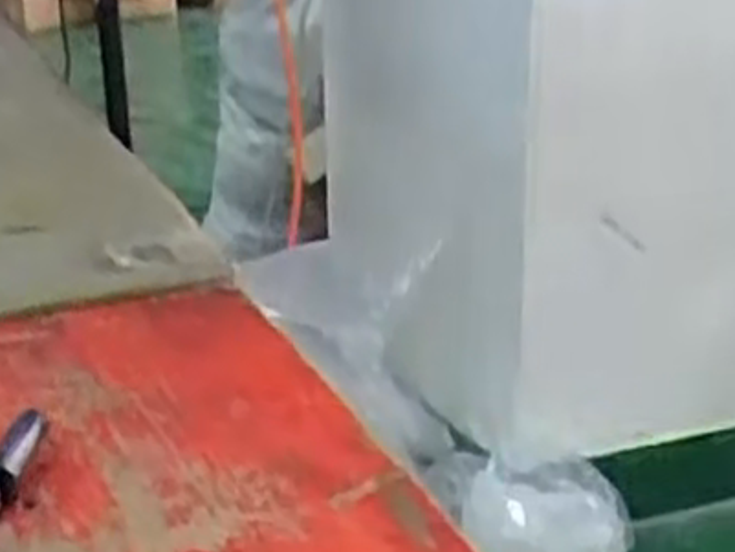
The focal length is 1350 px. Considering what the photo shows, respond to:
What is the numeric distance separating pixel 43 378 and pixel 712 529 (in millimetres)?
1554

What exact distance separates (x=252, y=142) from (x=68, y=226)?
1.852m

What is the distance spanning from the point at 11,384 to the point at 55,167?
1.428 ft

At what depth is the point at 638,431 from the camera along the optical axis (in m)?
2.267

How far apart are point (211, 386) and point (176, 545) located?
18.1cm

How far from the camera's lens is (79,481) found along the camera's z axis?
66.1cm

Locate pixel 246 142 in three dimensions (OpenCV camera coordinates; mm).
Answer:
(-256, -282, 2856)

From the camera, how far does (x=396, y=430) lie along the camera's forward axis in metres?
2.012

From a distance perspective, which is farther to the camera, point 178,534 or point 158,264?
point 158,264

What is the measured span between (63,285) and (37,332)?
2.54 inches

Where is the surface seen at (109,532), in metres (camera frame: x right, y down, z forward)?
(-0.119, 0.118, 0.612)

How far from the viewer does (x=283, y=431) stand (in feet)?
2.339

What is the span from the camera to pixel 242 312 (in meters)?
0.858

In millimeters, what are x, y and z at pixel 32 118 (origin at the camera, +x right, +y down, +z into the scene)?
(-338, -160, 1346)

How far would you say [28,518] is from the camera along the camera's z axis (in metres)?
0.623

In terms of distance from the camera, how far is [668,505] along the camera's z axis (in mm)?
2083

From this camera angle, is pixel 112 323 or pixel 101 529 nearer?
pixel 101 529

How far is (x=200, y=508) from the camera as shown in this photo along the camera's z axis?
0.631 m

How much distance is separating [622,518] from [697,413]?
17.46 inches

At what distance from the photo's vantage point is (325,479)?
2.165ft
